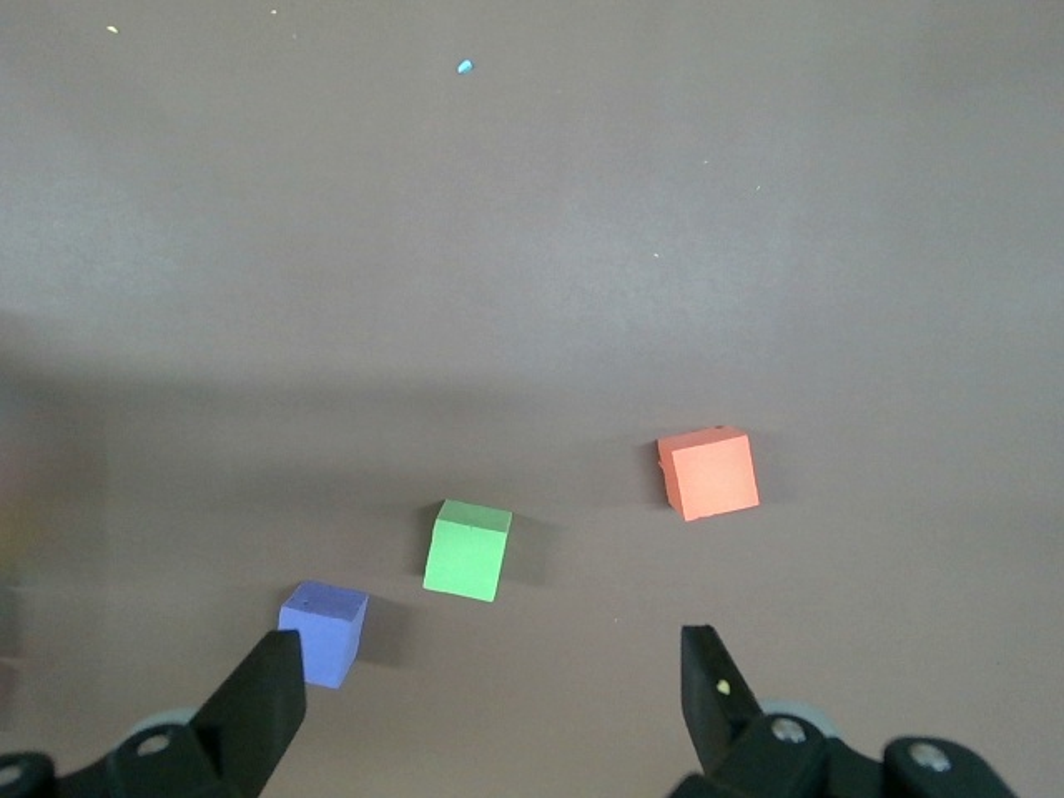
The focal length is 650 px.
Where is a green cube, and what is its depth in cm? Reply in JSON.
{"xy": [467, 549], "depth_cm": 51.6}
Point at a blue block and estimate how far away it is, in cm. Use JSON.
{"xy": [326, 614], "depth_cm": 52.8}
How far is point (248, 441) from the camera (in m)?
0.56
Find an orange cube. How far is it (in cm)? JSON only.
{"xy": [707, 464], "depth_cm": 50.6}
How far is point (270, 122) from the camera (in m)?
0.53
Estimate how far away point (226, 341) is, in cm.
55.2
